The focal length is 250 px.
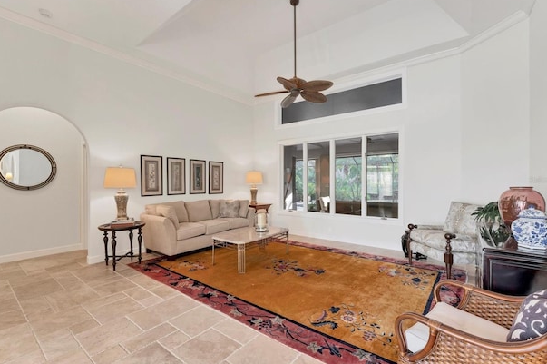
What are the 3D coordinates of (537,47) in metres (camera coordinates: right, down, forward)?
(3.23, -1.64, 3.09)

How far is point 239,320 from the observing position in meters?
2.42

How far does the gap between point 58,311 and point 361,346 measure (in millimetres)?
2960

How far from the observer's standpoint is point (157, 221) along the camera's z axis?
14.0ft

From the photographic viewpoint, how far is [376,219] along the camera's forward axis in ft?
16.8

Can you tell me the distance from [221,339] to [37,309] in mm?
2067

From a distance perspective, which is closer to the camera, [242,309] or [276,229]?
[242,309]

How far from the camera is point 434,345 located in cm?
132

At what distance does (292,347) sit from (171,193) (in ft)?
13.5

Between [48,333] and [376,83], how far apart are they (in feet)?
20.1

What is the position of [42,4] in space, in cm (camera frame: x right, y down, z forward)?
(-312, -240, 334)

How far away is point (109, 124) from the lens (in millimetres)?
4340

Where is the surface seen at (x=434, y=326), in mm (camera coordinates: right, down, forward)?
(816, 729, 1284)

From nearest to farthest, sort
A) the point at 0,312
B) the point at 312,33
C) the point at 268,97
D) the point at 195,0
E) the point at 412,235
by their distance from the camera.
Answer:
the point at 0,312 < the point at 195,0 < the point at 412,235 < the point at 312,33 < the point at 268,97

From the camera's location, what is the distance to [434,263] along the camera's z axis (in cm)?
408

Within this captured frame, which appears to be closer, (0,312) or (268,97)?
(0,312)

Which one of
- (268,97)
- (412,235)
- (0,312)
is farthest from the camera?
(268,97)

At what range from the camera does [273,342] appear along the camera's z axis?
6.86ft

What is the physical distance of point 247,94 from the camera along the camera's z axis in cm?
661

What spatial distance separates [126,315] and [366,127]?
500 centimetres

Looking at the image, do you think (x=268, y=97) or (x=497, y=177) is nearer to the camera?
(x=497, y=177)

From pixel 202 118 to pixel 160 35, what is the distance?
1830 mm

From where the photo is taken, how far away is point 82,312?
100 inches
